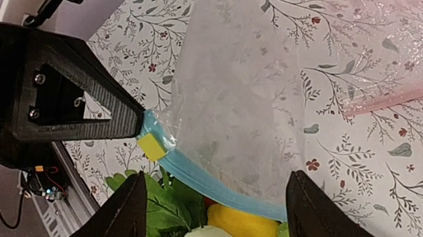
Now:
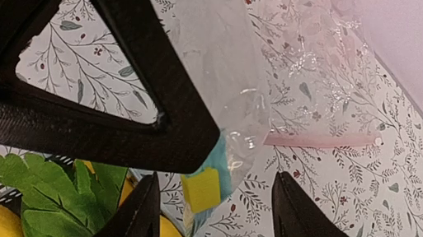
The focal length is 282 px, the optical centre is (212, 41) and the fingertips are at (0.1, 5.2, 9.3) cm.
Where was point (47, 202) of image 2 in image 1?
[150, 203]
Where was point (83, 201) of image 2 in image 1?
[169, 195]
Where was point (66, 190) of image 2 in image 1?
[157, 190]
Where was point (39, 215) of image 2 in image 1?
[149, 215]
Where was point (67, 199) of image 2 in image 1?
[160, 197]
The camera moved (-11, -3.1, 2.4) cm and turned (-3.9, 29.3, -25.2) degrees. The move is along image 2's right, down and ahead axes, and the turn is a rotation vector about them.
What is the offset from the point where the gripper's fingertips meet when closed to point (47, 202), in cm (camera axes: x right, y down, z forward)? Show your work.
Same point in image 1: (150, 203)
Lens distortion: noticeable, but triangulation still works here
Corrected for the turn = (150, 203) rotated by (3.9, -29.3, 25.2) degrees = (-122, 141)
Disparity in x = -122 - 47 = -169 px
Pixels from centre = -122 - 212 = -334 px
Depth = (focal length * move right - pixels from centre * move ahead) / disparity = (282 * (-11) - (-334) * 2.4) / (-169) = (-3102 - (-801.6)) / (-169) = -2300.4 / (-169) = 13.6 cm
Right of the camera ~ -10.4 cm
Down from the camera ~ 10.1 cm
Offset = (right, down, depth) - fingertips = (-10.4, 10.1, 13.6) - (0.1, 5.2, 9.3) = (-10.5, 4.9, 4.3) cm
Between the fingers? no
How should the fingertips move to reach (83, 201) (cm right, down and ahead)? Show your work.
Same point in image 1: (169, 195)
Lens distortion: noticeable, but triangulation still works here
Corrected for the turn = (169, 195) rotated by (3.9, -29.3, 25.2) degrees = (-83, 137)
Disparity in x = -83 - 83 = -166 px
Pixels from centre = -83 - 212 = -295 px
Depth = (focal length * move right - pixels from centre * move ahead) / disparity = (282 * (-11) - (-295) * 2.4) / (-166) = (-3102 - (-708)) / (-166) = -2394 / (-166) = 14.4 cm
Right of the camera ~ -8.1 cm
Down from the camera ~ 10.0 cm
Offset = (right, down, depth) - fingertips = (-8.1, 10.0, 14.4) - (0.1, 5.2, 9.3) = (-8.2, 4.8, 5.1) cm
Between the fingers? no
